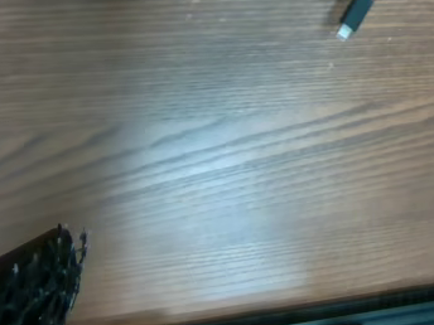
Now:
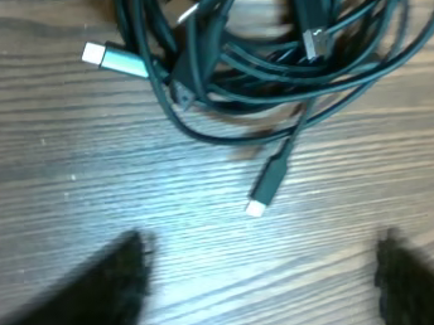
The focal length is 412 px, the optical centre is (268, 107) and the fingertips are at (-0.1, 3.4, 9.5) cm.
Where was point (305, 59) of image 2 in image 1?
out of view
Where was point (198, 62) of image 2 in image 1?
out of view
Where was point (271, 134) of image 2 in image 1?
out of view
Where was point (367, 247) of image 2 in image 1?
[429, 101]
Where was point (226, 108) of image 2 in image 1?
out of view
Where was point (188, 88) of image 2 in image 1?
out of view
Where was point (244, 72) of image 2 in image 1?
out of view
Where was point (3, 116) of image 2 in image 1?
out of view
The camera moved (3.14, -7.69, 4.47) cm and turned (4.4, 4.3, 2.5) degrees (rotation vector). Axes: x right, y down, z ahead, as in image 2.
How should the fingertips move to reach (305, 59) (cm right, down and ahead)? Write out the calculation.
In image 1: out of view, so can't triangulate
Depth by eye ≈ 19.2 cm
Right of the camera = (x - centre x) · depth / focal length = (305 - 268) · 19.2 / 412 = 1.7 cm
Down from the camera = (y - centre y) · depth / focal length = (59 - 107) · 19.2 / 412 = -2.2 cm
Offset = (right, down, depth) - fingertips = (1.7, -2.2, 19.2) - (-0.1, 3.4, 9.5) = (1.8, -5.6, 9.7) cm
Is that point where the fingertips would close? no
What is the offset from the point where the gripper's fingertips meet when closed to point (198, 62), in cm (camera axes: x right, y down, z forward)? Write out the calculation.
In image 1: out of view, so can't triangulate
Depth by eye ≈ 15.4 cm
Right of the camera = (x - centre x) · depth / focal length = (198 - 268) · 15.4 / 412 = -2.6 cm
Down from the camera = (y - centre y) · depth / focal length = (62 - 107) · 15.4 / 412 = -1.7 cm
Offset = (right, down, depth) - fingertips = (-2.6, -1.7, 15.4) - (-0.1, 3.4, 9.5) = (-2.5, -5.1, 5.9) cm
Is that point where the fingertips would close? no
